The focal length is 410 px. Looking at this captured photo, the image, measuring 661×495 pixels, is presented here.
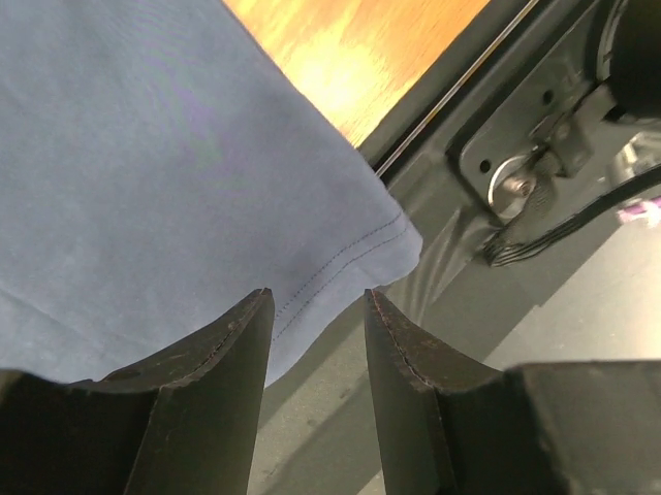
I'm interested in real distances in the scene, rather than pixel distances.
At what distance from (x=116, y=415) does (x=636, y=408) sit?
5.1cm

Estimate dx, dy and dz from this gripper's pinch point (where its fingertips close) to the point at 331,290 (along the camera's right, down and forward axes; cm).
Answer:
(0.5, 0.0, 3.2)

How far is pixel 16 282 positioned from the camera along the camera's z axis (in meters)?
0.142

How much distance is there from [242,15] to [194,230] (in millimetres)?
77

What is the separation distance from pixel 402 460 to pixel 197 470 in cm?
3.5

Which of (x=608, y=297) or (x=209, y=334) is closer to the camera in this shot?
(x=209, y=334)

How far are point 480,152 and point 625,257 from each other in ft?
0.436

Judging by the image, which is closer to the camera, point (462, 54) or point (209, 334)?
point (209, 334)

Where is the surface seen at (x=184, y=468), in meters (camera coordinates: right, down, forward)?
(-0.024, 0.035, 0.065)

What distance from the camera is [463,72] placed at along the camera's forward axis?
17.3 cm

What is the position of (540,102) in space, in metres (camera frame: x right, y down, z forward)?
(0.091, -0.067, 0.177)

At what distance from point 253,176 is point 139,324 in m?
0.075

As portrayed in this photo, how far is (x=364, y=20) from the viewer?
0.147 m

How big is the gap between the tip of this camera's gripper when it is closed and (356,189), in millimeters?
49

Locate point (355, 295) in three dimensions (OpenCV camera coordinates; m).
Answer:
(0.010, 0.020, 0.189)

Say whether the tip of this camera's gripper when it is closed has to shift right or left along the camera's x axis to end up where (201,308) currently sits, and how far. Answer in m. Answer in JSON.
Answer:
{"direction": "left", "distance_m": 0.049}

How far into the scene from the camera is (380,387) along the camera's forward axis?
0.306ft

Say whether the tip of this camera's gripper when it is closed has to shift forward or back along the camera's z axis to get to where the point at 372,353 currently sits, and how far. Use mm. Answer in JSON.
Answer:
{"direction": "back", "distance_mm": 39}

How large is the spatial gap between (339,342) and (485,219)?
94mm

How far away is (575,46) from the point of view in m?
0.172

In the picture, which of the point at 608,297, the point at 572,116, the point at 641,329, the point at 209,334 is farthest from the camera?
the point at 641,329

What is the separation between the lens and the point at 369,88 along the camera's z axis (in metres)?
0.156

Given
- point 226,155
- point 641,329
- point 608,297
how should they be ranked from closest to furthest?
point 226,155 < point 608,297 < point 641,329

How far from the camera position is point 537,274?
22.0 centimetres

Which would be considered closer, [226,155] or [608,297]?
[226,155]

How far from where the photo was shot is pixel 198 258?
0.525ft

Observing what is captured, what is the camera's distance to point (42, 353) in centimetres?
15.4
